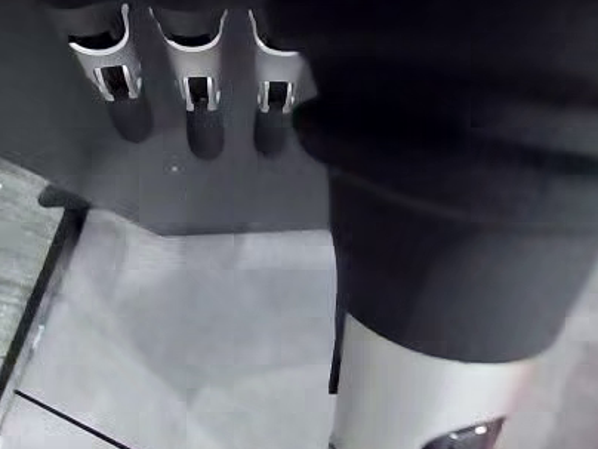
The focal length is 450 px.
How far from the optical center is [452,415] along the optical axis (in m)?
0.105

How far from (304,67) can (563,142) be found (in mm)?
70

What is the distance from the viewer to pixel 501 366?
0.094 m

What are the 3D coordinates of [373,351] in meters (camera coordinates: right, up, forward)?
(0.017, -0.029, 0.104)

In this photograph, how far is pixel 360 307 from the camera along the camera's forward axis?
0.099 metres

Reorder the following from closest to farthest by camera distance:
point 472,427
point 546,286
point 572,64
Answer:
point 572,64 → point 546,286 → point 472,427

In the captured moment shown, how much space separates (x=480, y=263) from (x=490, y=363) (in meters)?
0.029

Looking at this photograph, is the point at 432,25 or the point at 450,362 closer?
the point at 432,25

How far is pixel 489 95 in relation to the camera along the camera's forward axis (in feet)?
0.204

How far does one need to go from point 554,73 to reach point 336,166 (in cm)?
3.4

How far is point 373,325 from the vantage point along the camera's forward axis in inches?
3.91

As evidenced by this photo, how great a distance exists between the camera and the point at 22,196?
668 mm

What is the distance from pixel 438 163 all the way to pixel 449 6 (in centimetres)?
2.1

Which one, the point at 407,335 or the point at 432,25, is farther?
the point at 407,335

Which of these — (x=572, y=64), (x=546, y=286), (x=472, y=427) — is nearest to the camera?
(x=572, y=64)

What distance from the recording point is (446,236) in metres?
0.074

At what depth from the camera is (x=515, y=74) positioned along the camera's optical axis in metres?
0.060

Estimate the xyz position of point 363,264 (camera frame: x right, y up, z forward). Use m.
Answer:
(0.013, -0.008, 0.091)

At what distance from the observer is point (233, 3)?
74mm

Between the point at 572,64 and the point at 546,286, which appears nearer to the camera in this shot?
the point at 572,64

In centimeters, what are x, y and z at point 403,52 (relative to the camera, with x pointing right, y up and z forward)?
(1.5, 2.5, 6.5)

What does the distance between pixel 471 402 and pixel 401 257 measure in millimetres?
43
